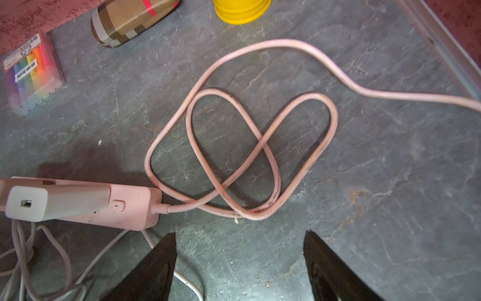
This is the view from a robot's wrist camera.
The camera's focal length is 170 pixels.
Suppose a pointer is wrongly resting on the white adapter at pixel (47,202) instead of the pink power strip. To fix it, should it slide left or right in the picture?
right
Were the wrist camera rolled upside down about its lens axis, would the white adapter show up to the left or right of the pink power strip?
right
